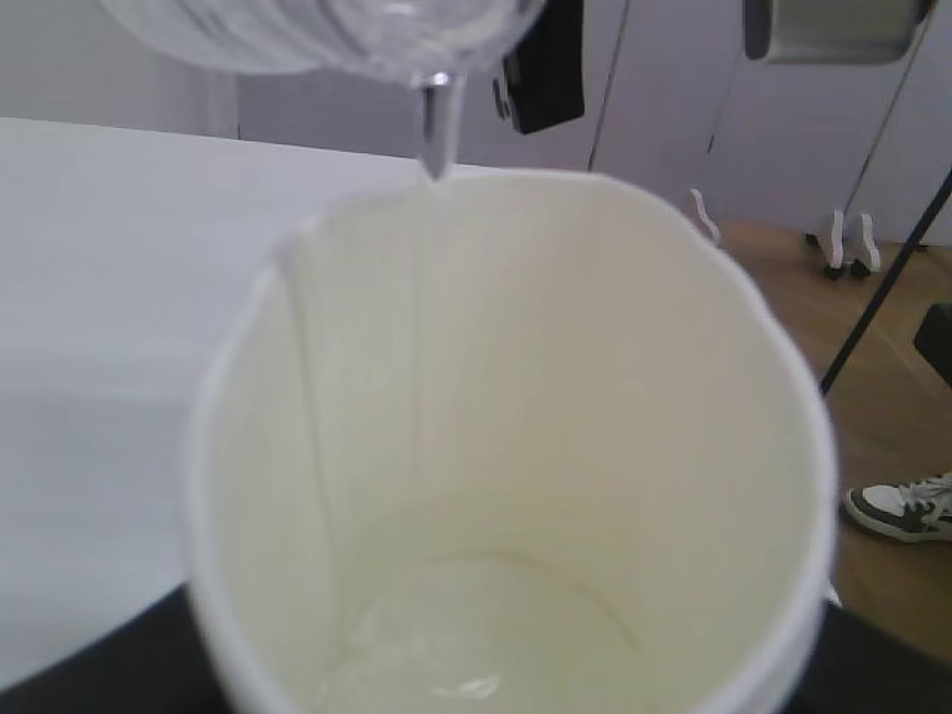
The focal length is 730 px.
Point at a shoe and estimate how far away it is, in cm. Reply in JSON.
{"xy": [908, 512], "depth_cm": 129.6}
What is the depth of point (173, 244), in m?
0.377
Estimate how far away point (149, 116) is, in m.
1.141
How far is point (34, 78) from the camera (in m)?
0.837
